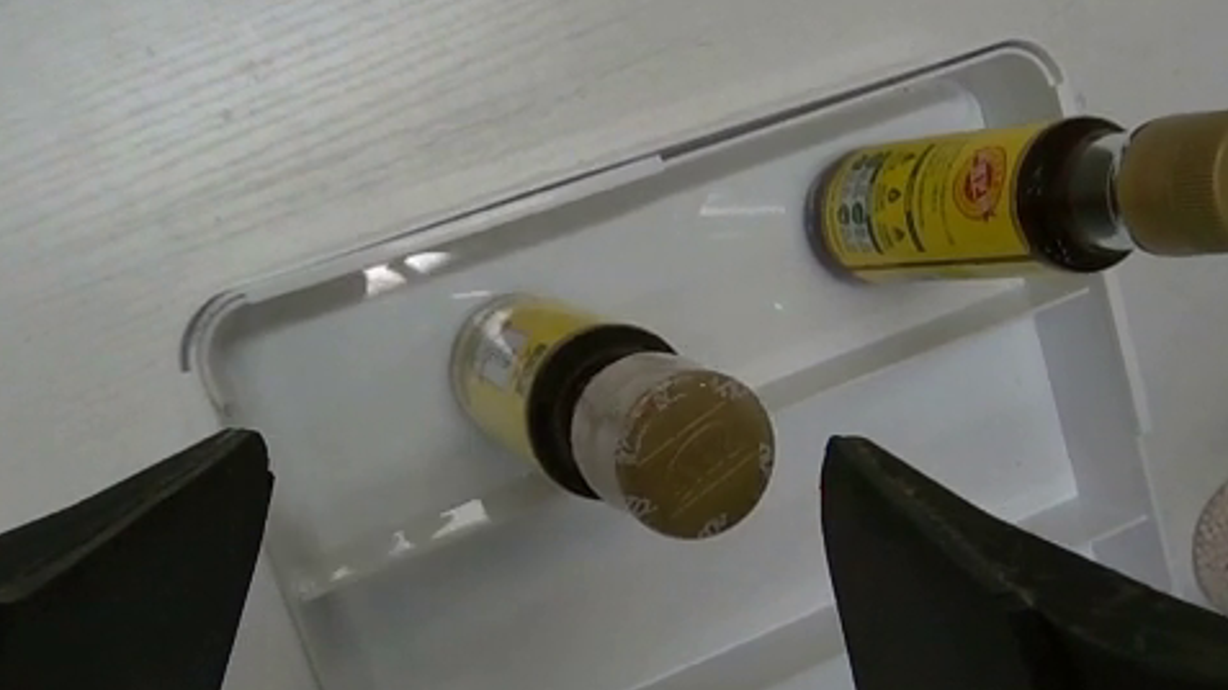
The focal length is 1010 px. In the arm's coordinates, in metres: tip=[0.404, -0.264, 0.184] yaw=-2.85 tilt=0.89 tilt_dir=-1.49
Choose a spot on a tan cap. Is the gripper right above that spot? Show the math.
Tan cap: at (1216, 181)
Going straight down, the gripper lands at: (430, 388)
Gap right in the image ≈ 0.130 m
Gap up in the image ≈ 0.047 m
Image right, in the arm's axes = (cos(yaw), sin(yaw)) = (cos(-2.85), sin(-2.85)) = (-0.958, -0.287)
Image up, in the arm's axes = (-sin(yaw), cos(yaw)) = (0.287, -0.958)
Move = gap right × image right + gap up × image up = 0.130 × (-0.958, -0.287) + 0.047 × (0.287, -0.958) = (-0.111, -0.082) m
Goal = tip + move = (0.404, -0.264) + (-0.111, -0.082) = (0.293, -0.346) m
Length of the move = √((-0.111)² + (-0.082)²) = 0.138 m
Lined up (within 0.02 m)? 0.138 ≥ 0.02, so no
